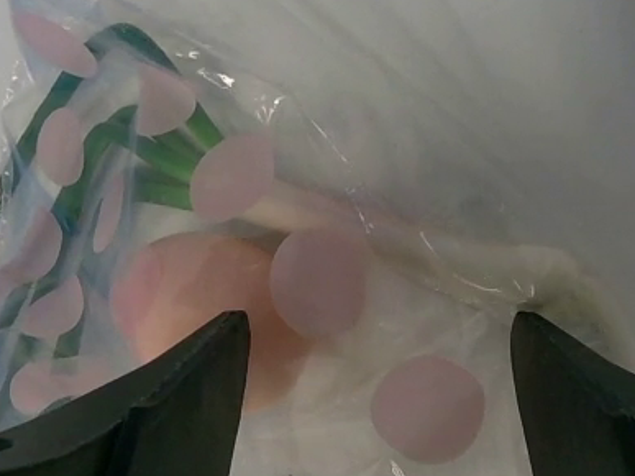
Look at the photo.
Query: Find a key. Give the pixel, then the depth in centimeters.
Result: I don't see the key anywhere in the frame.
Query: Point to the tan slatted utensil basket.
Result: I don't see a tan slatted utensil basket.
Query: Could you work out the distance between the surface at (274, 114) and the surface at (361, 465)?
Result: Approx. 9.6 centimetres
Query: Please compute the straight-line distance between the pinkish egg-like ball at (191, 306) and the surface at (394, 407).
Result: Approx. 5.8 centimetres
